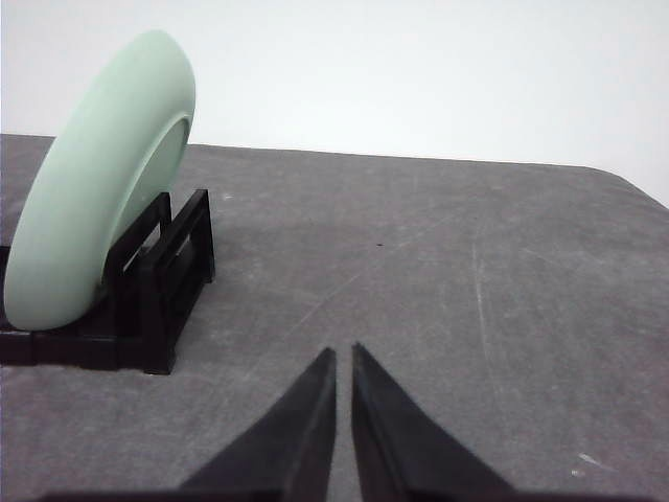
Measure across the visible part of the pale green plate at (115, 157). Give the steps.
Physical size ≈ 17.3 cm
Opposite edges: (9, 320), (183, 54)
Apparent size = √((183 − 9)² + (320 − 54)²) = 318 px
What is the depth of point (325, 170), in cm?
64.1
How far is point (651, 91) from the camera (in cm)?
67.5
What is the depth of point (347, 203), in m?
0.548
